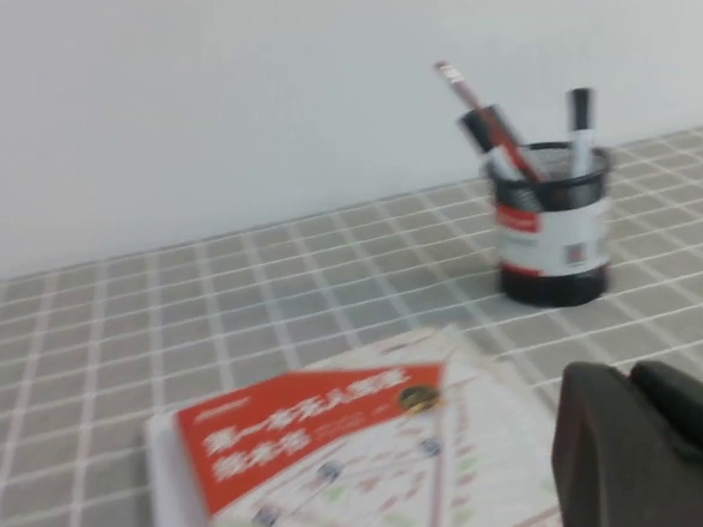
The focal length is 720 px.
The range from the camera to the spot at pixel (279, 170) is 74.9 cm.
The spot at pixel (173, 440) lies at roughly 42.6 cm from the camera.
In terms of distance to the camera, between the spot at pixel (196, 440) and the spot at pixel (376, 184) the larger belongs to the spot at pixel (376, 184).
